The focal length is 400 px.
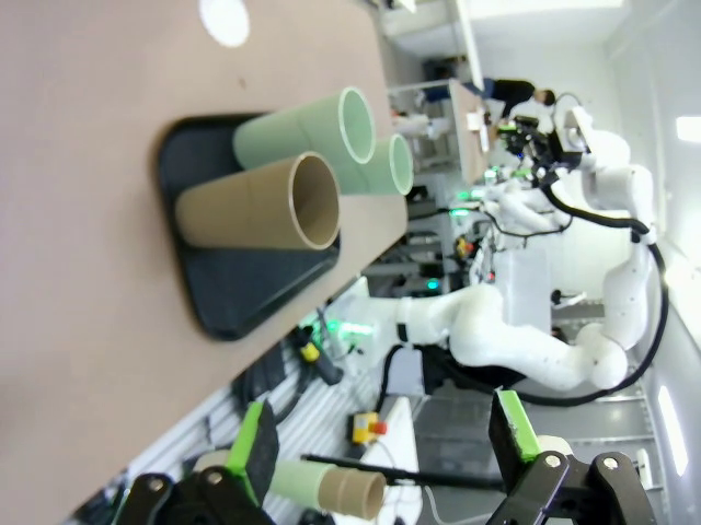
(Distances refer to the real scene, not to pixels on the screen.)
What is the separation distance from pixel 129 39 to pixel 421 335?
80.6cm

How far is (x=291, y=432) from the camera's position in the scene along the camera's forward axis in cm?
81.1

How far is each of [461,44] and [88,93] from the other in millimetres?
4262

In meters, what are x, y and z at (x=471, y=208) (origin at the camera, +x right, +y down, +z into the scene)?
(0.730, -0.361, 2.314)

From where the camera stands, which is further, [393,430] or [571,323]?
[571,323]

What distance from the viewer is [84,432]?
0.281 meters

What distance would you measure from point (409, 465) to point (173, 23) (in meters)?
1.391

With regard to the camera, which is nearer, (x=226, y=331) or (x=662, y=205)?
(x=226, y=331)

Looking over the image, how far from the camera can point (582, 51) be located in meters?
3.987

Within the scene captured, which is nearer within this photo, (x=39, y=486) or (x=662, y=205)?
(x=39, y=486)

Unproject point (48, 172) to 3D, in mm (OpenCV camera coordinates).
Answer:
(-254, -81, 261)

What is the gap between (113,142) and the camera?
0.320 metres

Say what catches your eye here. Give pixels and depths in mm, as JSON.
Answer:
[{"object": "tray", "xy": [237, 290], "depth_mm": 475}]

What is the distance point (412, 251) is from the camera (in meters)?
2.738

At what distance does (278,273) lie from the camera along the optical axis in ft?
1.808

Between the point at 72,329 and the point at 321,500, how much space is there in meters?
0.488

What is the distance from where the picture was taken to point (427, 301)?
3.062ft

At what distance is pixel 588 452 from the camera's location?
2.817 metres
